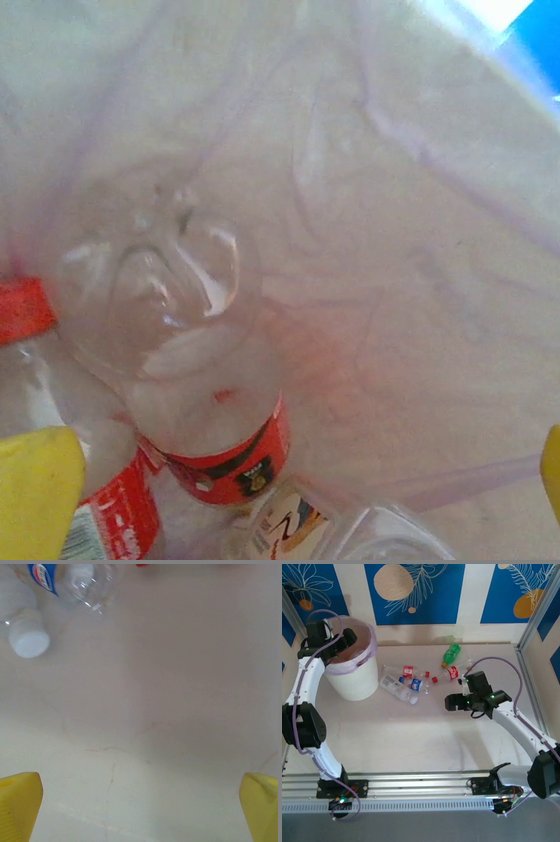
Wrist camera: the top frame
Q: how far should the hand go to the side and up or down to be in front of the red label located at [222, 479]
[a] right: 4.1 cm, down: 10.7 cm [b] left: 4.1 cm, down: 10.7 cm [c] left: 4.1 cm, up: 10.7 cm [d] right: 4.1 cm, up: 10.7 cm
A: b
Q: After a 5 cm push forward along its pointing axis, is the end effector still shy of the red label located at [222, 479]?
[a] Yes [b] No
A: a
